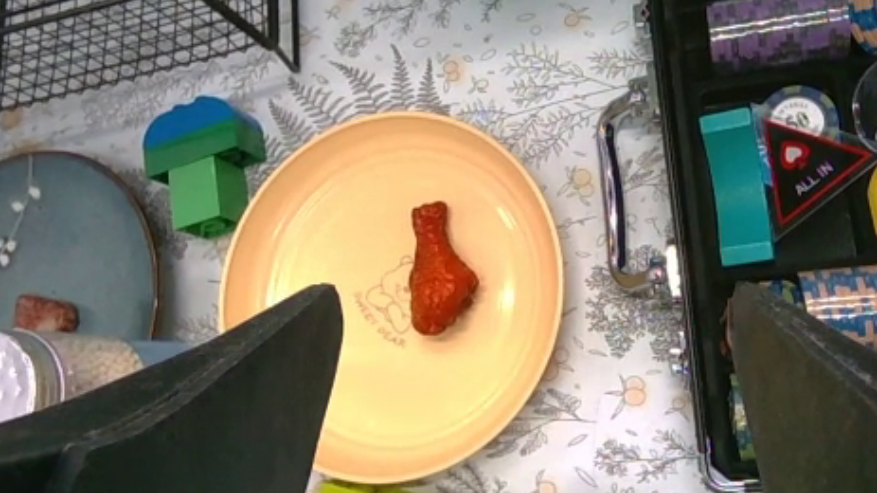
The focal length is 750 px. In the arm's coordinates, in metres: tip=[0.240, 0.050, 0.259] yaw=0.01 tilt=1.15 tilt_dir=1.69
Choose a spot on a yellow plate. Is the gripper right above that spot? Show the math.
Yellow plate: pixel (419, 402)
Going straight down, the gripper lands at: (657, 368)
Offset right in the picture ≈ -0.126 m
Offset up in the picture ≈ -0.017 m
Picture right, in the arm's axes = (cos(yaw), sin(yaw)) = (cos(0.01), sin(0.01)) = (1.000, 0.010)
Picture up, in the arm's axes = (-sin(yaw), cos(yaw)) = (-0.010, 1.000)
Move = offset right × picture right + offset up × picture up = -0.126 × (1.000, 0.010) + (-0.017) × (-0.010, 1.000) = (-0.126, -0.018) m
Goal = tip + move = (0.240, 0.050) + (-0.126, -0.018) = (0.114, 0.032) m
Length of the move = √((-0.126)² + (-0.018)²) = 0.127 m
Lined up (within 0.02 m)? 0.127 ≥ 0.02, so no
